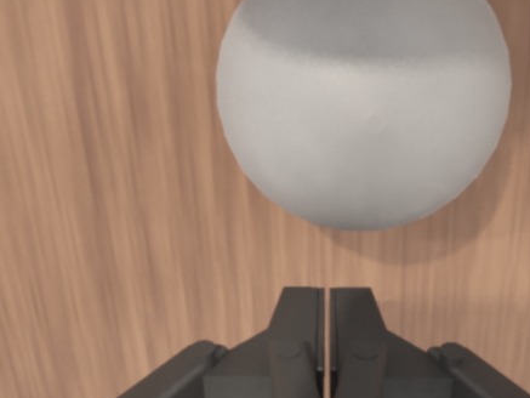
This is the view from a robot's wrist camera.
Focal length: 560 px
Is the ball at (x=363, y=85) at a distance of less than 10 cm from the tips of the gripper fingers? Return a boolean.
True

Is pixel (x=514, y=33) at a distance of less than 10 cm from the tips of the gripper fingers? Return a boolean.
True

Is pixel (x=135, y=32) at a distance of less than 18 cm from the tips of the gripper fingers? Return a boolean.
True

Is pixel (x=142, y=357) at a distance of less than 3 cm from the tips of the gripper fingers? Return a boolean.
False

